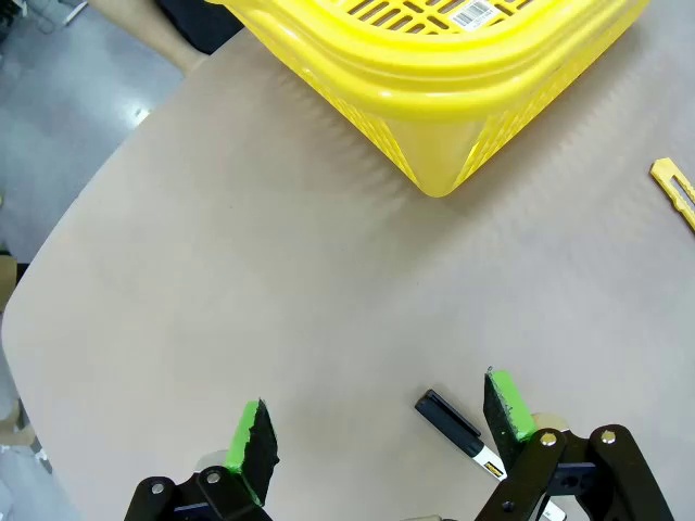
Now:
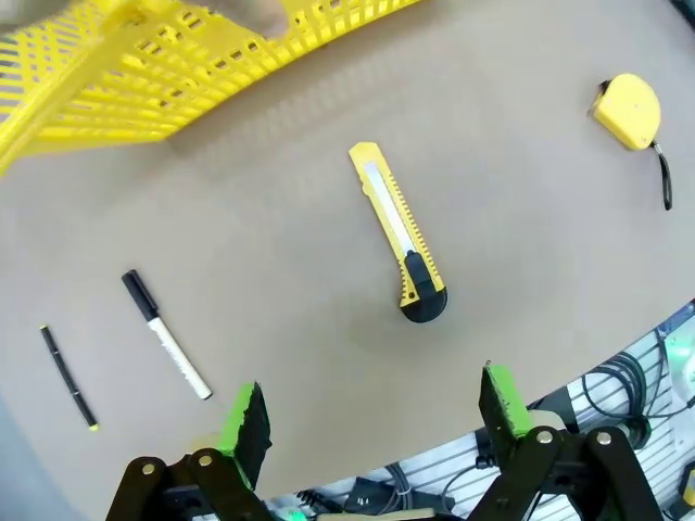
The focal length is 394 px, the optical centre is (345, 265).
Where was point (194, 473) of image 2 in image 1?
on the gripper
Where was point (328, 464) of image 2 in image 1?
out of view
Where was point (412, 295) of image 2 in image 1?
out of view
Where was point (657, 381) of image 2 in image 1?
out of view
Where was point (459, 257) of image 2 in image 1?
out of view
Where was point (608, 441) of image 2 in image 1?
on the gripper
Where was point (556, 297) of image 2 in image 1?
out of view
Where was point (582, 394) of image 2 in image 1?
out of view
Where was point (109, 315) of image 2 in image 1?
[378, 457]
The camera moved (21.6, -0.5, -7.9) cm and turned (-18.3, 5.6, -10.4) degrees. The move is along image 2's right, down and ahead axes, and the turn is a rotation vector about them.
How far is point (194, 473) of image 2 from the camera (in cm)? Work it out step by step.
Same point in image 1: it moves with the camera, so can't triangulate
Estimated depth ≈ 9.2 cm
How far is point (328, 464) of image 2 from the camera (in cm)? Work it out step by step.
Same point in image 1: out of view, so can't triangulate
Estimated depth ≈ 33.9 cm
